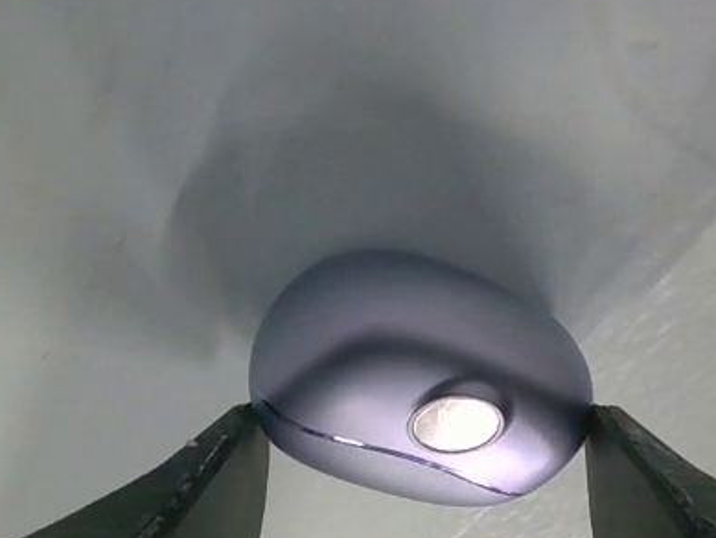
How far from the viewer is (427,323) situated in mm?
134

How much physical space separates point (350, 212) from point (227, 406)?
5.5 cm

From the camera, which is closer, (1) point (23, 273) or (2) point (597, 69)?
(2) point (597, 69)

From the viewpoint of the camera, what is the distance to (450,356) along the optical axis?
133 mm

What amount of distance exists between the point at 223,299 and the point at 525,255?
56 millimetres

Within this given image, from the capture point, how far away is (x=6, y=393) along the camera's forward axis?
6.47 inches

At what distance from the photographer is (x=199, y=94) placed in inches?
4.88

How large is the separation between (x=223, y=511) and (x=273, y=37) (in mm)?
69

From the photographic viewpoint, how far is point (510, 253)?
0.144 meters

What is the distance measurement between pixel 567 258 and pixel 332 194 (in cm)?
4.5

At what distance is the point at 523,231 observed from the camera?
14.1cm

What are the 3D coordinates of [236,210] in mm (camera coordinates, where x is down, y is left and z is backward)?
(-9, 20, -137)

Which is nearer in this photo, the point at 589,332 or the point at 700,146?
the point at 700,146

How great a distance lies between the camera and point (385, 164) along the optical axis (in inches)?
5.18

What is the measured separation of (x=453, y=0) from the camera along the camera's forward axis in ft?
0.377

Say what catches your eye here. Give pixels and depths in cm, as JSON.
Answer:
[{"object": "purple charging case", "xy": [420, 384], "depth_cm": 13.3}]

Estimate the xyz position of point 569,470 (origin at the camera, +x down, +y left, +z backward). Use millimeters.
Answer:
(49, -52, -186)
